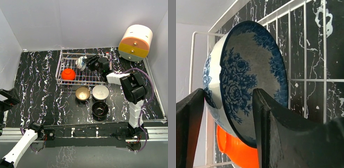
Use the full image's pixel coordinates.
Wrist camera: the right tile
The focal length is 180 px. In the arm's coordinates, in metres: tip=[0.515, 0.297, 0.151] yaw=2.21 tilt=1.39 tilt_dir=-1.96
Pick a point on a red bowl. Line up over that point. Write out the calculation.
Red bowl: at (238, 152)
Going straight down, the gripper lands at: (340, 92)
Error right in the picture ≈ -0.092 m
Error up in the picture ≈ -0.081 m
Picture right, in the arm's axes = (cos(yaw), sin(yaw)) = (cos(2.21), sin(2.21)) = (-0.597, 0.803)
Picture up, in the arm's axes = (-sin(yaw), cos(yaw)) = (-0.803, -0.597)
Move = error right × picture right + error up × picture up = -0.092 × (-0.597, 0.803) + (-0.081) × (-0.803, -0.597) = (0.120, -0.026) m
Target = tip + move = (0.515, 0.297) + (0.120, -0.026) = (0.635, 0.271) m
Distance to move = √(0.120² + (-0.026)²) = 0.123 m
Lined up before moving (within 0.02 m)? 0.123 ≥ 0.02, so no
